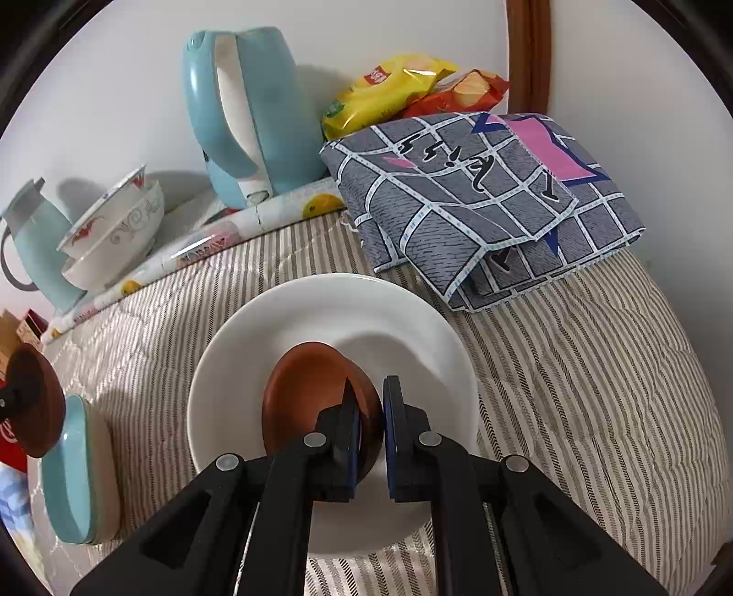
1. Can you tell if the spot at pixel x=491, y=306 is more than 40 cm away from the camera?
No.
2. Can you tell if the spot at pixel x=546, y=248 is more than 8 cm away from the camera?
Yes.
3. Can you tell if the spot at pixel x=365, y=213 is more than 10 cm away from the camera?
Yes.
